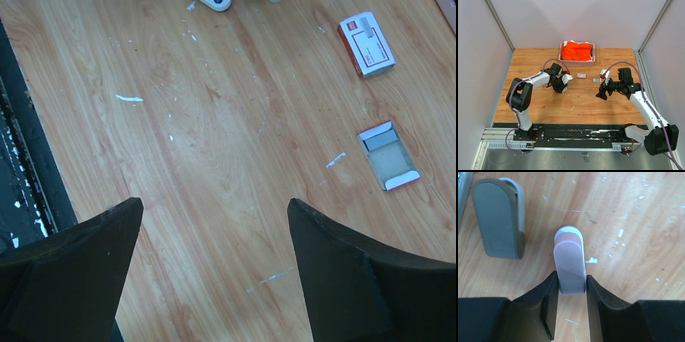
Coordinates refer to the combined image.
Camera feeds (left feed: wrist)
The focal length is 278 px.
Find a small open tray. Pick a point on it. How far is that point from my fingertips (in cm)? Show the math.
Where the fingertips would meet: at (214, 205), depth ≈ 14.9 cm
Small open tray: at (388, 155), depth ≈ 30.0 cm
Ahead = object depth - fingertip depth = 30.0 - 14.9 = 15.1 cm
Right of the fingertips ≈ 18.4 cm
Down from the fingertips ≈ -3.4 cm
Distance = sqrt(ahead^2 + right^2 + down^2) = sqrt(15.1^2 + 18.4^2 + (-3.4)^2) = 24.0 cm
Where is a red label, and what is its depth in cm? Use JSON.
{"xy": [367, 44], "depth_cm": 30.7}
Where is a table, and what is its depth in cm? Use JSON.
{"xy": [129, 98], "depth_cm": 32.9}
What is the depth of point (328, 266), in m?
0.093
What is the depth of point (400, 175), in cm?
29.3
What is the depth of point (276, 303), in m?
0.294
